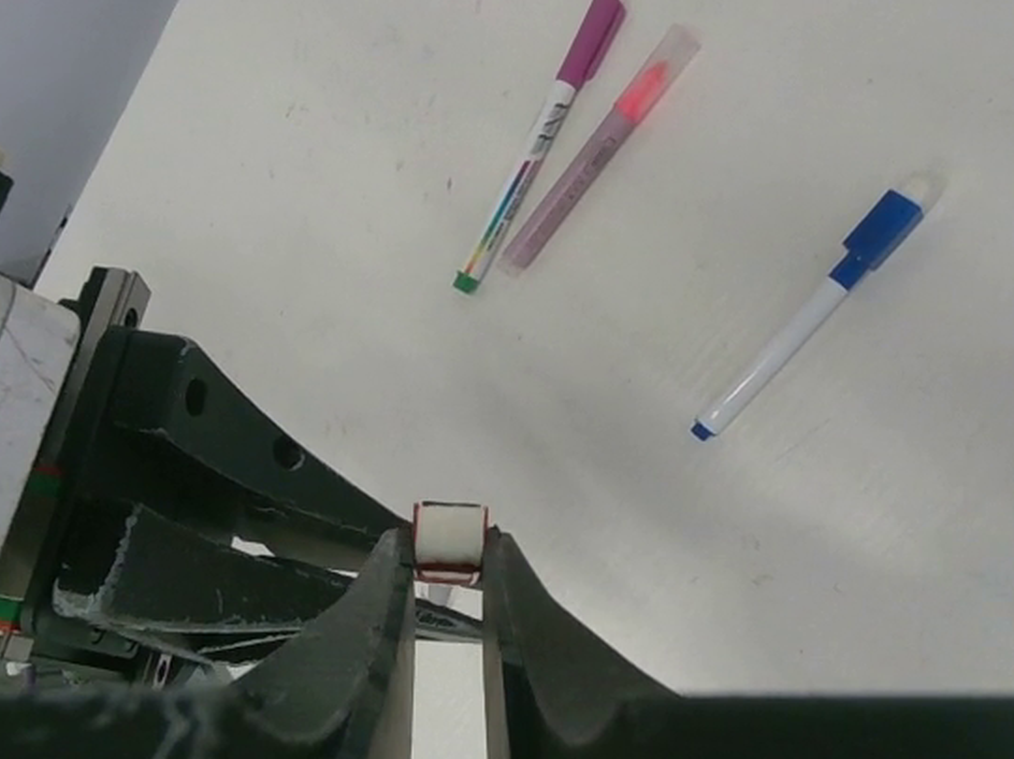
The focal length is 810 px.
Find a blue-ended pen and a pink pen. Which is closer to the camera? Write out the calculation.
Blue-ended pen: at (906, 202), depth: about 26.2 cm
Pink pen: at (665, 64), depth: about 32.2 cm
Depths: 26.2 < 32.2
Answer: blue-ended pen
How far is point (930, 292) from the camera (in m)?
0.266
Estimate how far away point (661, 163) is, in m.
0.325
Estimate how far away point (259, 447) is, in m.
0.179
